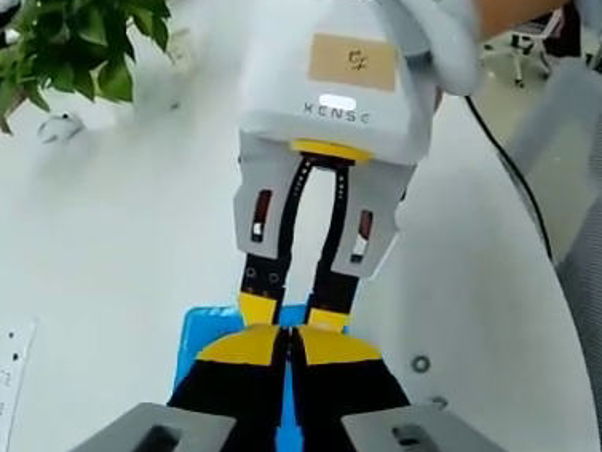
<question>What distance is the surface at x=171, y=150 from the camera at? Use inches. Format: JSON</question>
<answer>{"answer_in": 18.4}</answer>
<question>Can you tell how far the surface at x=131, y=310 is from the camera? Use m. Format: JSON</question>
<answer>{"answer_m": 0.310}</answer>
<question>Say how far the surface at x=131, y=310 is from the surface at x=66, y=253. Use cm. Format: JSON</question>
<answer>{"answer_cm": 15.2}</answer>
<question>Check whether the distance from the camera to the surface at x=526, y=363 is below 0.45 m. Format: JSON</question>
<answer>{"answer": true}</answer>
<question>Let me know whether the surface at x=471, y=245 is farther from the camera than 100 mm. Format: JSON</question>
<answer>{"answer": true}</answer>
